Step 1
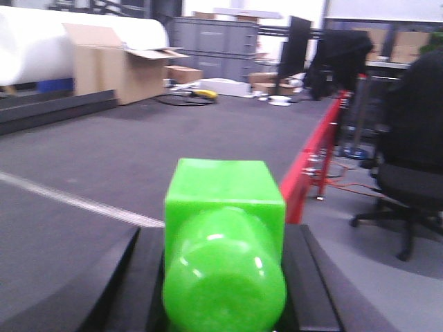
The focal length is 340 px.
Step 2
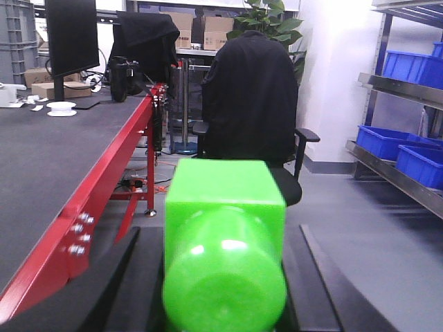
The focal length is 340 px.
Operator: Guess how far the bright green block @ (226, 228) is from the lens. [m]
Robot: 0.08 m
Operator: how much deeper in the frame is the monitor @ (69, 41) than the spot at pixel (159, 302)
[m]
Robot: 1.36 m
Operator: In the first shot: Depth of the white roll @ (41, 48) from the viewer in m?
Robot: 1.68 m
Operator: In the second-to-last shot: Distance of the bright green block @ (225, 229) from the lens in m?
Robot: 0.09 m
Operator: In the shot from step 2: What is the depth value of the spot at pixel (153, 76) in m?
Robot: 2.36 m
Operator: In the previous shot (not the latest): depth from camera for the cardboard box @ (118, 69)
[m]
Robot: 1.59 m
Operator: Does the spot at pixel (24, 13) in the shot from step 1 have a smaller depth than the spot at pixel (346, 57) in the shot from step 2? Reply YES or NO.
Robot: YES
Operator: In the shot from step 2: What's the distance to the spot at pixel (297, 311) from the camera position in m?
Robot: 0.08 m
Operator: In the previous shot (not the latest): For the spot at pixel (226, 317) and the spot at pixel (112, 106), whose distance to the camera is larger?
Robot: the spot at pixel (112, 106)
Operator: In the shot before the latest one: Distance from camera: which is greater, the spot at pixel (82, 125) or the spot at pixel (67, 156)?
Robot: the spot at pixel (82, 125)
